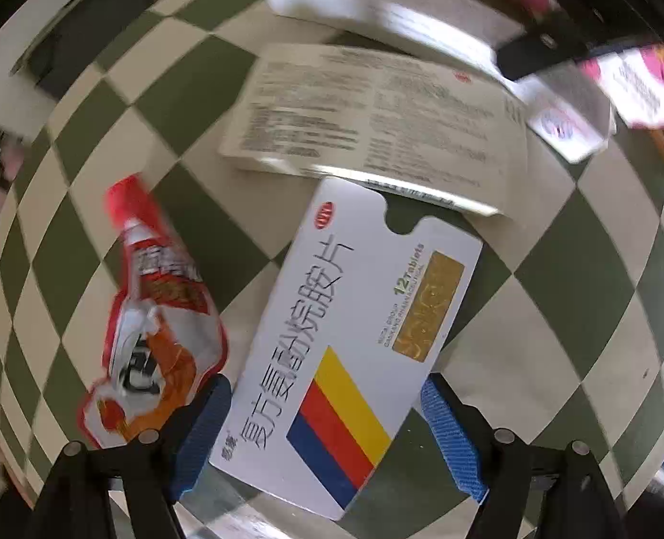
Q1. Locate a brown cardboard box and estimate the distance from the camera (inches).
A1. Can't see any brown cardboard box.

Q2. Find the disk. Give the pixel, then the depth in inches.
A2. Not in view.

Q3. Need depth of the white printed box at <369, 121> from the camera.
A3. 4.4 in.

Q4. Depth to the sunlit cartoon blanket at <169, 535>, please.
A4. No sunlit cartoon blanket in view.

